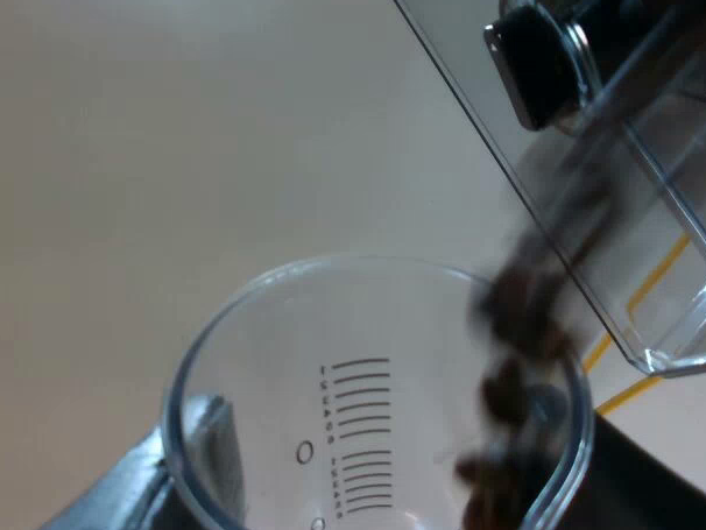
Work out how far the point at (65, 396) is from the camera's viewpoint. Round it.
=> Around 75 centimetres
which is deeper the point at (128, 375) or the point at (361, 191)
=> The point at (361, 191)
Tell me the distance from the viewpoint to the point at (353, 37). Round it.
=> Around 89 centimetres
